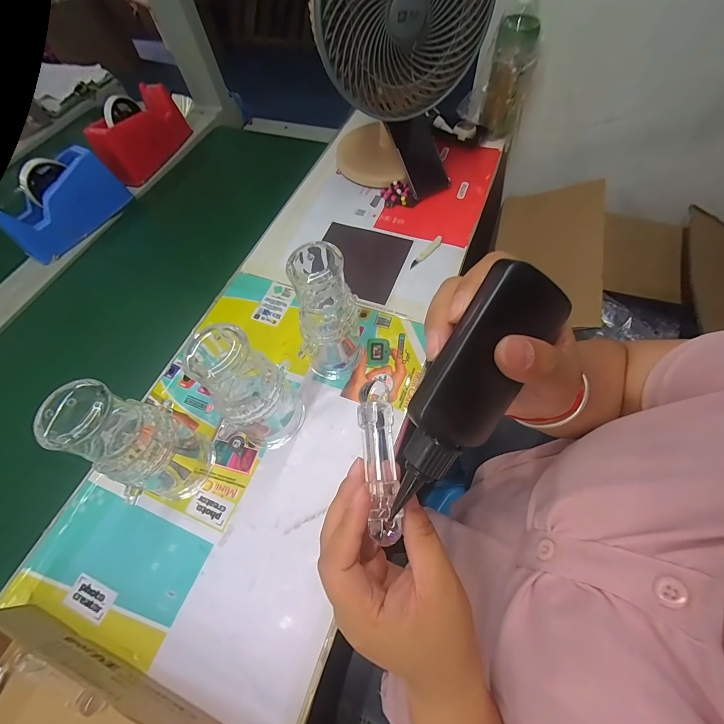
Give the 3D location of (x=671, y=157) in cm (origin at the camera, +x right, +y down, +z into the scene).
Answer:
(62.6, -41.4, 67.6)

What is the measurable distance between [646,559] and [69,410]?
16.50 inches

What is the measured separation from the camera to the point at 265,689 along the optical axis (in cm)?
29.9

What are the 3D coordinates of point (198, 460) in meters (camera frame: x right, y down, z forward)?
(-0.194, 0.117, 0.398)

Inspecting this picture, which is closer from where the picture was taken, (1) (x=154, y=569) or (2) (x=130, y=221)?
(1) (x=154, y=569)

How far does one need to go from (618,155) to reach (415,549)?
0.887m

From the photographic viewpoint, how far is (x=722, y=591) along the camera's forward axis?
0.548ft

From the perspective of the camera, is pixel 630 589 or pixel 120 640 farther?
pixel 120 640

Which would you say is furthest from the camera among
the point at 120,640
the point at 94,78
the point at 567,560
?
the point at 94,78

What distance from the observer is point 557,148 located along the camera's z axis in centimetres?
70.5

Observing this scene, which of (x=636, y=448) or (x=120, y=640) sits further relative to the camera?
(x=120, y=640)

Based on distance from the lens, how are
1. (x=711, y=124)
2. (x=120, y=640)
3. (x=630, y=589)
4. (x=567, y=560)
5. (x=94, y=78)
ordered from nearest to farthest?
(x=630, y=589) → (x=567, y=560) → (x=120, y=640) → (x=711, y=124) → (x=94, y=78)

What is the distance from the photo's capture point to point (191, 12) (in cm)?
65.1

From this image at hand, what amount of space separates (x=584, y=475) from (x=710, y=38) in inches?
26.01

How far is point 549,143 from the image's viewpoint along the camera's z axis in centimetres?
70.0

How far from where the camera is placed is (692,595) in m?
0.173

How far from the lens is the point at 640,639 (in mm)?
177

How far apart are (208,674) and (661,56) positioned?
0.961 metres

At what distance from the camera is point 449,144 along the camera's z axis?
65.2 cm

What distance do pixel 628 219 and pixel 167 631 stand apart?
3.340 feet

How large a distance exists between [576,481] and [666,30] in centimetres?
63.9

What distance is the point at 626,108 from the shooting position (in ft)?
1.944

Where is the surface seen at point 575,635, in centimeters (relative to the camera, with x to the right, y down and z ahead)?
(12.6, 16.2, 19.8)
